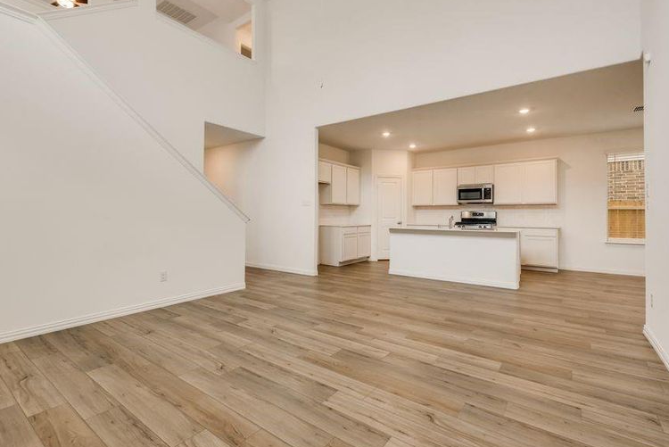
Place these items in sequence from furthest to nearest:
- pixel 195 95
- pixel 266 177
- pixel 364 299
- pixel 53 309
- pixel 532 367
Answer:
1. pixel 266 177
2. pixel 195 95
3. pixel 364 299
4. pixel 53 309
5. pixel 532 367

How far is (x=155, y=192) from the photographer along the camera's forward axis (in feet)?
11.5

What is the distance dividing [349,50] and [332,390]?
16.8 ft

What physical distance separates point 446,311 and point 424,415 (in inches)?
77.1

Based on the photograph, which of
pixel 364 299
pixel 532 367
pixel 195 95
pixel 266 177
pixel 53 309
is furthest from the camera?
pixel 266 177

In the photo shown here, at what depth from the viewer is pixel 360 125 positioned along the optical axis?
5589 millimetres

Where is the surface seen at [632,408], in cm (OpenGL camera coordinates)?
(163, -101, -177)

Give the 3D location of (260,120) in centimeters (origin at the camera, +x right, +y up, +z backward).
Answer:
(-146, 204, -618)

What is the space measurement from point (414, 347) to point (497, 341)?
0.74 meters

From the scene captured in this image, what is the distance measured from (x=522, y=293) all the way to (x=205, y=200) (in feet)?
14.4

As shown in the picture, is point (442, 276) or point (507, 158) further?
point (507, 158)

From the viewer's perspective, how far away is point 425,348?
2508 millimetres

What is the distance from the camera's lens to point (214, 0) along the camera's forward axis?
21.8 ft

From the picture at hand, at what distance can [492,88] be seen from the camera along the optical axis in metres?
3.98

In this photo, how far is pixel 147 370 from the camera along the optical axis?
2.10 m

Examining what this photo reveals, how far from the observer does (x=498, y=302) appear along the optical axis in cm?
390

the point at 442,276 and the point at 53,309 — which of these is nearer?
the point at 53,309

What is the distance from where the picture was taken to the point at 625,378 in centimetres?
209

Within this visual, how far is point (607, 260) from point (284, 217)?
6110 millimetres

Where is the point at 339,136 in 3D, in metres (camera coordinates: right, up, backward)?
(0.09, 1.78, -6.46)

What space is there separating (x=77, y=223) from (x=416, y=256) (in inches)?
184

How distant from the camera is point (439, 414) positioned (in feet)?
5.52

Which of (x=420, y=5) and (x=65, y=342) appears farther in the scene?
(x=420, y=5)
